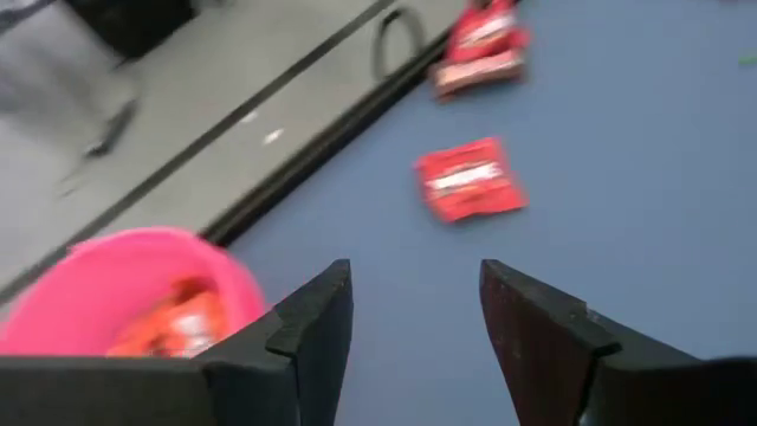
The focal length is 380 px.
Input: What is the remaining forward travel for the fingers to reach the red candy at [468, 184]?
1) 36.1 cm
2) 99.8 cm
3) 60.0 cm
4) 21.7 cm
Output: 4
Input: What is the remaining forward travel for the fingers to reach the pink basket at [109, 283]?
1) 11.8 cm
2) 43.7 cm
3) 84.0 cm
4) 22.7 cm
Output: 1
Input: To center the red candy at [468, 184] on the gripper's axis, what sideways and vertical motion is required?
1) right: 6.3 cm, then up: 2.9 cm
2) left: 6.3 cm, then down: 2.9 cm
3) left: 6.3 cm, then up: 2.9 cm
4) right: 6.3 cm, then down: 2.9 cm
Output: 4
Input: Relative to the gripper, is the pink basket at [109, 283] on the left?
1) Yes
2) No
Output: 1
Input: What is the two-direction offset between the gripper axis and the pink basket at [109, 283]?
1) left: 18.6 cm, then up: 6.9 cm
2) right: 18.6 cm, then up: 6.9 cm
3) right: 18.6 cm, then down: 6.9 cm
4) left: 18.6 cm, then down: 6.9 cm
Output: 4
